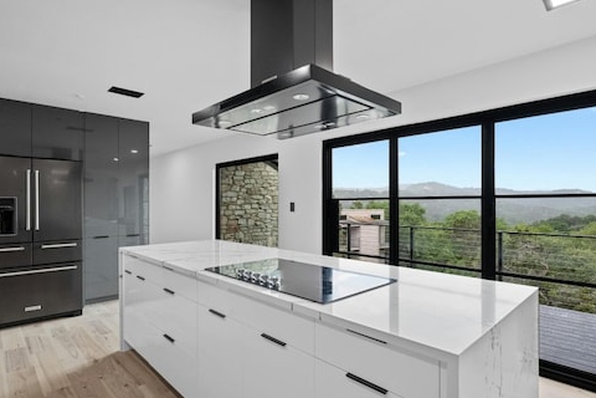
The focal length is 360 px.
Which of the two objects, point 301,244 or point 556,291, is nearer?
point 556,291

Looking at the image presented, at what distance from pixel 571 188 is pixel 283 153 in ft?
10.2

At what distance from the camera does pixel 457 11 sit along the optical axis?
2.19m

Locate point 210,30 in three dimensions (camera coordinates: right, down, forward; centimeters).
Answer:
(-58, -111, 242)

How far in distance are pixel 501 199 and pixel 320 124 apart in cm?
176

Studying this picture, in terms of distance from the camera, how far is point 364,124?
12.8 ft

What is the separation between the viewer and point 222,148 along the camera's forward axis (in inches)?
239

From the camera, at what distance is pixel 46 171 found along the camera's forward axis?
389cm

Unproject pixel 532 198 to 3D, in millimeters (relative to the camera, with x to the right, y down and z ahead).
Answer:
(1844, -3, 2878)

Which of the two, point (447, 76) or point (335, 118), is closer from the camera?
point (335, 118)

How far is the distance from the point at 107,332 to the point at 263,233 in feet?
11.8

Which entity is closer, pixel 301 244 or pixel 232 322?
pixel 232 322

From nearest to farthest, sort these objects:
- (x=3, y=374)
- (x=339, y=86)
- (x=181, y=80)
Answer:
(x=339, y=86) < (x=3, y=374) < (x=181, y=80)

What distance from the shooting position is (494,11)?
2.18 m

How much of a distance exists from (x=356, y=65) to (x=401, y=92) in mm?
814

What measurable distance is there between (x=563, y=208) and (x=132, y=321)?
3.46 m

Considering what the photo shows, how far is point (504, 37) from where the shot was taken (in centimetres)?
251

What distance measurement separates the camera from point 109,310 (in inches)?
166

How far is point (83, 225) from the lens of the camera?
168 inches

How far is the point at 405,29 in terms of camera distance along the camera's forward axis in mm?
2411

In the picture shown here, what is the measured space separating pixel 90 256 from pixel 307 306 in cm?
393

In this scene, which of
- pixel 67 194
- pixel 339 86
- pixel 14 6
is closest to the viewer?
pixel 339 86

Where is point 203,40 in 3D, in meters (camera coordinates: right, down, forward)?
(-0.67, -1.11, 2.56)
